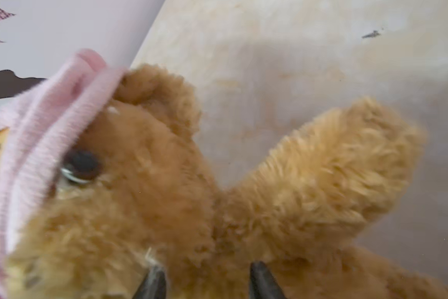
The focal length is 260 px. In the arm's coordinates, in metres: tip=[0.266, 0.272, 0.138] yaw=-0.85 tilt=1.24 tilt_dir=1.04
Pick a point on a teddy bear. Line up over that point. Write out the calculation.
Teddy bear: pixel (145, 211)
Spot straight below the gripper: (236, 282)
Gap right in the image ≈ -0.015 m
Gap up in the image ≈ 0.021 m
Image right, in the arm's axes = (cos(yaw), sin(yaw)) = (cos(-0.85), sin(-0.85)) = (0.660, -0.751)
Image up, in the arm's axes = (-sin(yaw), cos(yaw)) = (0.751, 0.660)
Move = gap right × image right + gap up × image up = -0.015 × (0.660, -0.751) + 0.021 × (0.751, 0.660) = (0.006, 0.025) m
New position = tip + move = (0.266, 0.272) + (0.006, 0.025) = (0.272, 0.297) m
Distance to move = √(0.006² + 0.025²) = 0.026 m
Lined up before moving (within 0.02 m)? 0.026 ≥ 0.02, so no
